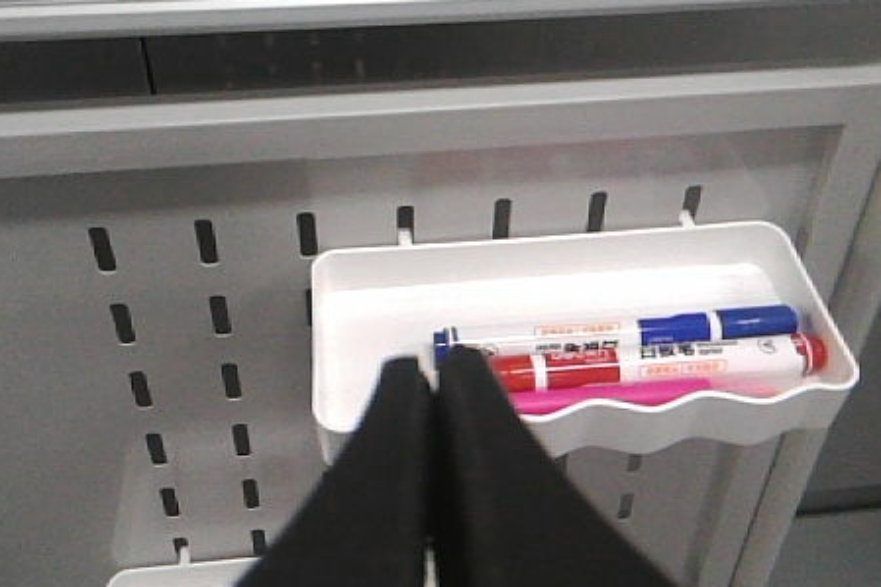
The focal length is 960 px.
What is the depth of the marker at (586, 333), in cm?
37.9
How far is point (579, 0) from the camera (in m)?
0.321
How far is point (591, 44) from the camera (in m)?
0.345
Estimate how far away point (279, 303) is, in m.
0.405
